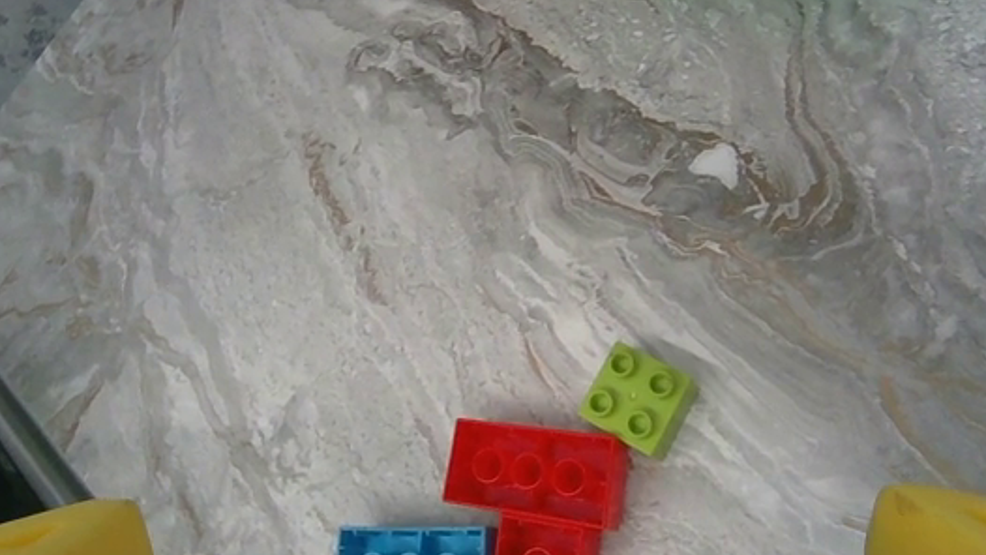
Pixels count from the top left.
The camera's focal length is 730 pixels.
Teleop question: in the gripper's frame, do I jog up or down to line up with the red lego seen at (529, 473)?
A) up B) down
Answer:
B
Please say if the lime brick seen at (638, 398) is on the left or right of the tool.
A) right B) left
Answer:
A
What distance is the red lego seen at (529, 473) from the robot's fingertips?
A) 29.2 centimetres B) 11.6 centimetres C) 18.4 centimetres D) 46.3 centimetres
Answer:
C
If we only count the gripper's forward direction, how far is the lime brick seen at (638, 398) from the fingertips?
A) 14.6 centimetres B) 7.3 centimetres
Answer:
A
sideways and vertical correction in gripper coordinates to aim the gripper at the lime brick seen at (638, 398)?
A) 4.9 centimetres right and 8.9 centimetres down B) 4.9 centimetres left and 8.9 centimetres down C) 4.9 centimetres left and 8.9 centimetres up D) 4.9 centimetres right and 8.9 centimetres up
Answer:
A
